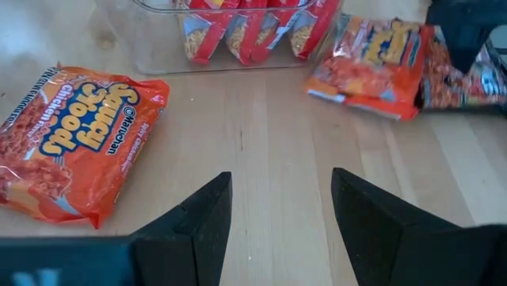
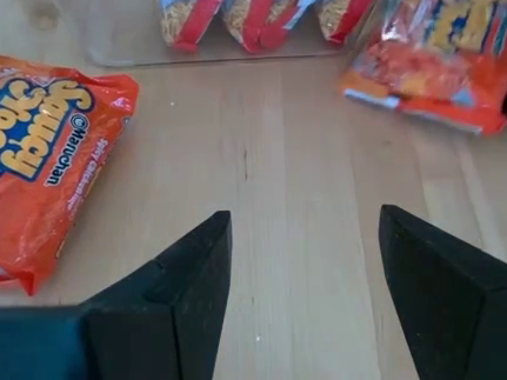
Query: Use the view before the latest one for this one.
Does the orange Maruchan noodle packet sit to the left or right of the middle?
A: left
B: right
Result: A
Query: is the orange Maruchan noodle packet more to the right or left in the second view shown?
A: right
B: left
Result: B
